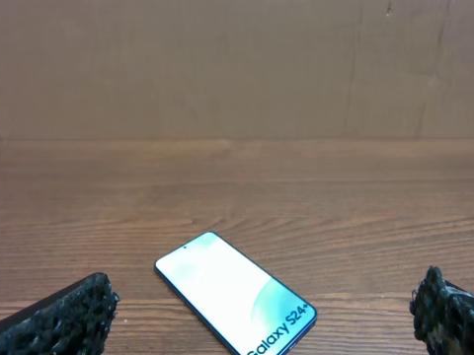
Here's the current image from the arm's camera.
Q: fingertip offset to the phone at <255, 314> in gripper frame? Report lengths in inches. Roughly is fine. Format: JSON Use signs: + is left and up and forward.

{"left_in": 0, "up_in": -6, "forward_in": 5}

